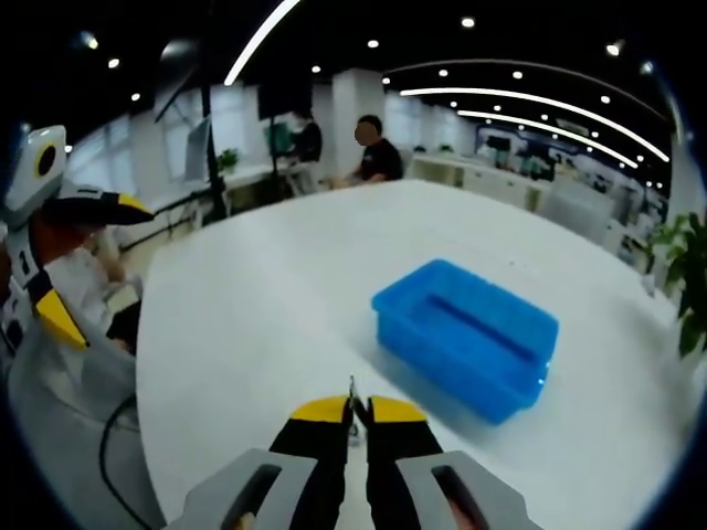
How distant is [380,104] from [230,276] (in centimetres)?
394.2

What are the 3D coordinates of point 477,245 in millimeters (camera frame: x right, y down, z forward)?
(250, -73, 436)

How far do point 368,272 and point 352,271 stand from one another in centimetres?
2.4

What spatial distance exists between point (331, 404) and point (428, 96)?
6.139 m

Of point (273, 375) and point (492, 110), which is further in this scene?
point (492, 110)

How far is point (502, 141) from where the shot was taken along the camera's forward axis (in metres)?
3.427

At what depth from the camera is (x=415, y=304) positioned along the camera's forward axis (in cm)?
27.2

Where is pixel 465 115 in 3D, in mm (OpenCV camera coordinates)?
(2777, -4241, 4401)

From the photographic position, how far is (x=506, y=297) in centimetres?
21.6

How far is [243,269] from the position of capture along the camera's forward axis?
36.8 centimetres

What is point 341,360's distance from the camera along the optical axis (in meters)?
0.220

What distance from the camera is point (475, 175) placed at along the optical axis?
211.9 cm

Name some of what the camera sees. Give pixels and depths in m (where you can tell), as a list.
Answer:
- tweezers (354, 395)
- empty-looking container (463, 338): 0.234 m

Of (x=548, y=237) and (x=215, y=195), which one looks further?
(x=215, y=195)

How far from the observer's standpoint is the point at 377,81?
2.712 metres

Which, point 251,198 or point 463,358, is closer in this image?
point 463,358

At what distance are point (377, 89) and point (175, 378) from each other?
163.13 inches

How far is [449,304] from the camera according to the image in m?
0.275
